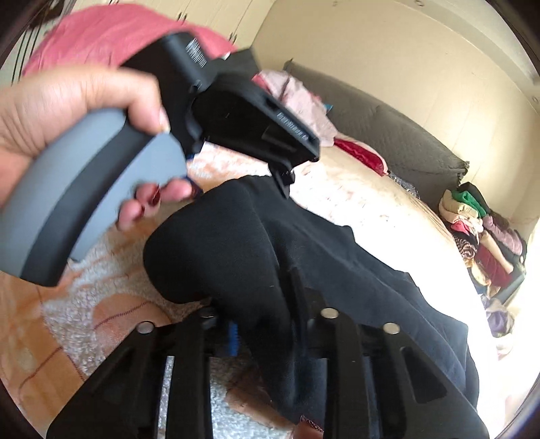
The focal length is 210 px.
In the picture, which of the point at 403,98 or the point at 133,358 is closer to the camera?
the point at 133,358

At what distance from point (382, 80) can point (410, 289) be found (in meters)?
2.23

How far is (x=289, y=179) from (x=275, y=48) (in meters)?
2.72

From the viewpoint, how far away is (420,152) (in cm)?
141.8

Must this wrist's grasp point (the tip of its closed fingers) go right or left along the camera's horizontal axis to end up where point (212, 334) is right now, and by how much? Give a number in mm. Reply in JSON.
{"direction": "left", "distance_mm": 24}

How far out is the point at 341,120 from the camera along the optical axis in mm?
1698

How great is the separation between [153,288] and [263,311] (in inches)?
3.14

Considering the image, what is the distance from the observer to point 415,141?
1.43 m

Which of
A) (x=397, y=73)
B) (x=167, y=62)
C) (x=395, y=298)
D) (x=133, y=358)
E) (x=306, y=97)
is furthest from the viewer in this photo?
(x=397, y=73)

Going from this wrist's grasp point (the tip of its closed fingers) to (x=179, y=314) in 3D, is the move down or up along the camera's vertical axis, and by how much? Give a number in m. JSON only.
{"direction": "down", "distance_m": 0.023}

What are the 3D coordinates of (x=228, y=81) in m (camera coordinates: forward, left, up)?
(0.093, 0.022, 0.076)

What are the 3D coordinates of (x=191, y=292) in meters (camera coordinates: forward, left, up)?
(0.102, 0.042, -0.038)

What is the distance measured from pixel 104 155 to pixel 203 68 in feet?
0.22

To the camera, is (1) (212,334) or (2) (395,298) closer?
(1) (212,334)

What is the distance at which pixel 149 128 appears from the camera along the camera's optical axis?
89mm

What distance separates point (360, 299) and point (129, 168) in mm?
188

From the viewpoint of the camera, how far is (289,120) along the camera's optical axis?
0.392 feet

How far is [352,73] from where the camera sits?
1.63m

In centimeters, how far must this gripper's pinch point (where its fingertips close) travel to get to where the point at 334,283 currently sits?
6.5

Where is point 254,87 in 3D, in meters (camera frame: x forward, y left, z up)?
(0.102, 0.008, 0.078)

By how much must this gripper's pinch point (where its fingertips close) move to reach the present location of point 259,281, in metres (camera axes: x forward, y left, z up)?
(-0.027, 0.005, 0.006)

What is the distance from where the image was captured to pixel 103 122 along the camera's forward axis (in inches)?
2.58

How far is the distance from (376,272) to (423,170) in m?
1.82

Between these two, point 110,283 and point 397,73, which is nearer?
point 110,283

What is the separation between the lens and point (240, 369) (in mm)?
99

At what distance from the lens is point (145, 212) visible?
93 millimetres

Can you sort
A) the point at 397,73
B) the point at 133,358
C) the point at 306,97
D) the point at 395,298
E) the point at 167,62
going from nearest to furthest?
the point at 133,358
the point at 167,62
the point at 395,298
the point at 306,97
the point at 397,73
